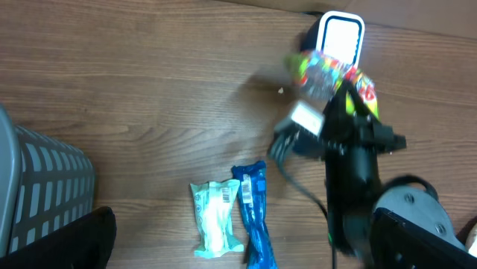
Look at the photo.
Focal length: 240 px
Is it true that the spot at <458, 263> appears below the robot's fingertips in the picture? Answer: yes
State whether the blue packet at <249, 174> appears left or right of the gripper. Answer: right
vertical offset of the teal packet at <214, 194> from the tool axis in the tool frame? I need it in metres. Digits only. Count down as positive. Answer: 0.19
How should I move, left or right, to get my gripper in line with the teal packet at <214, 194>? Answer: left
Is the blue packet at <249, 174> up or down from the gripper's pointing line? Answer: down
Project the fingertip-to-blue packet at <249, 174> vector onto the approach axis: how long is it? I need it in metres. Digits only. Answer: 0.28
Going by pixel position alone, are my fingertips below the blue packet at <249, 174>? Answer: yes
